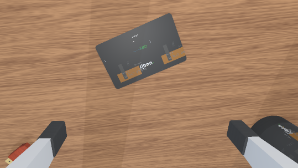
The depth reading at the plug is 191 mm.
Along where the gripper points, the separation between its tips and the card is 78 mm.
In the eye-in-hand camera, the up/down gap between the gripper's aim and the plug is 82 mm down.
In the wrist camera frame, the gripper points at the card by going up.
